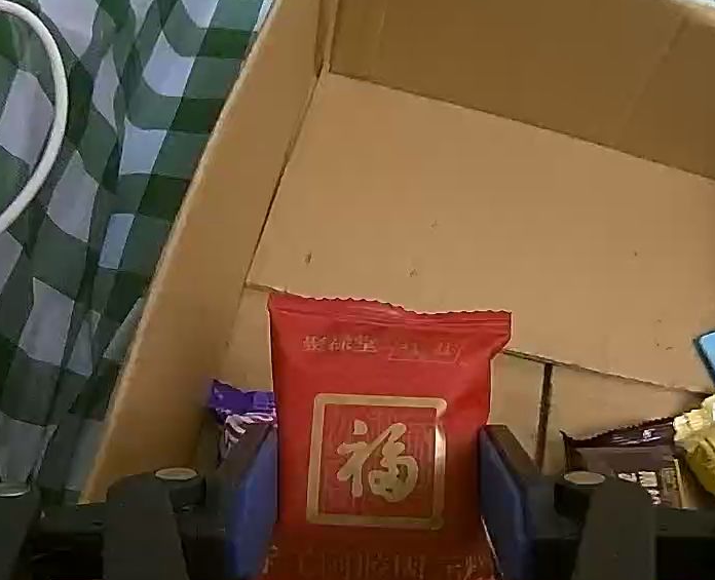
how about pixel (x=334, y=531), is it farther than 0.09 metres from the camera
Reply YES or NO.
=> YES
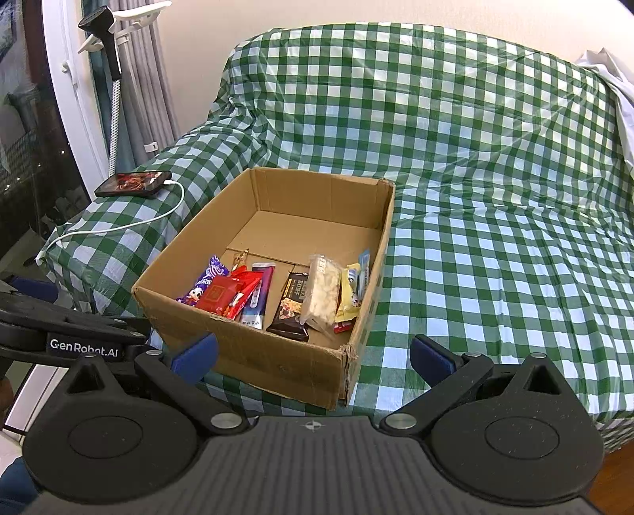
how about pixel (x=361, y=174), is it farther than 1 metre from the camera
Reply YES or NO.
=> NO
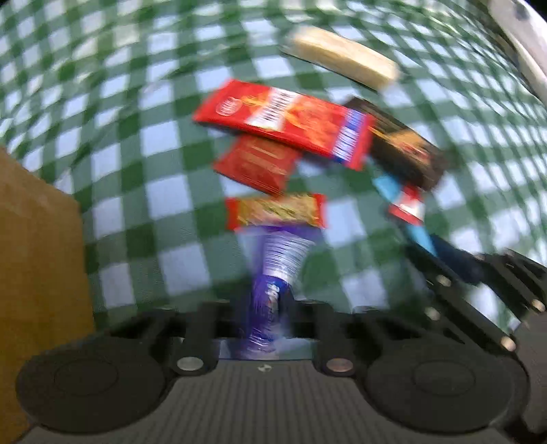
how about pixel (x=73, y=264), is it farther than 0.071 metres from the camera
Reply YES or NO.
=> YES
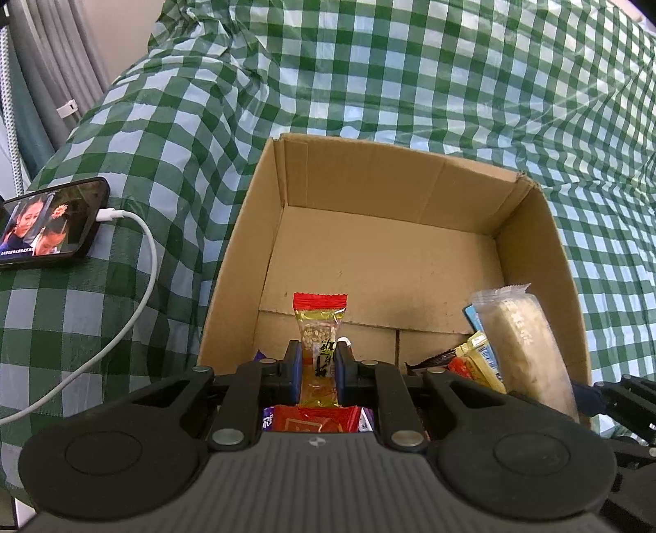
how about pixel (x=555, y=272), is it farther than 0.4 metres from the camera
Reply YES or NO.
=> NO
